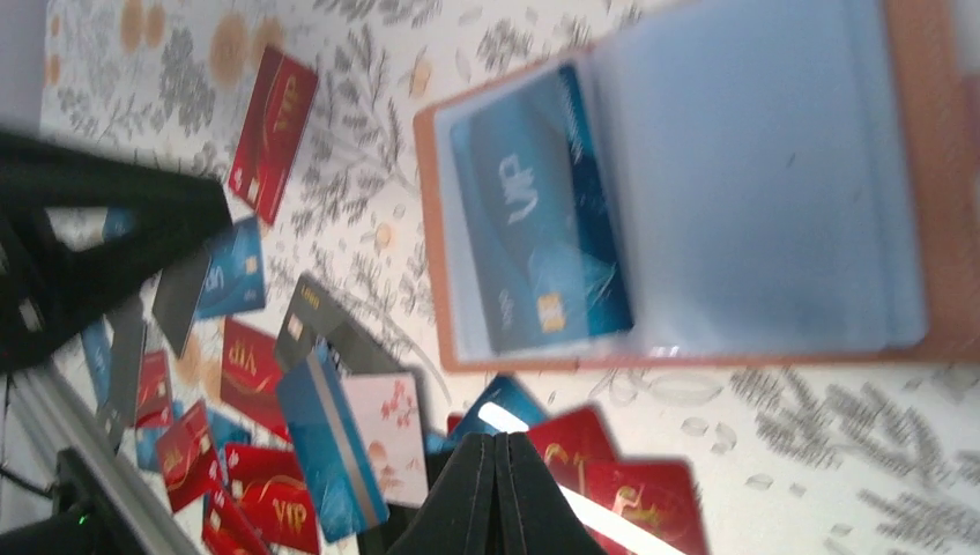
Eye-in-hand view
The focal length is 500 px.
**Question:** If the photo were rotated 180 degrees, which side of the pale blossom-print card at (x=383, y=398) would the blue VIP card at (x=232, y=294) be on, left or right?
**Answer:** right

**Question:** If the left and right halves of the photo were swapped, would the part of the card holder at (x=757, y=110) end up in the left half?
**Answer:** yes

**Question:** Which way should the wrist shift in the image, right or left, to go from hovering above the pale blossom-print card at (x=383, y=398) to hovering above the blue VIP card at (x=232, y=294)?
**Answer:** left

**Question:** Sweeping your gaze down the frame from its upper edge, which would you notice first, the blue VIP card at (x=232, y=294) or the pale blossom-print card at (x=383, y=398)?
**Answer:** the blue VIP card

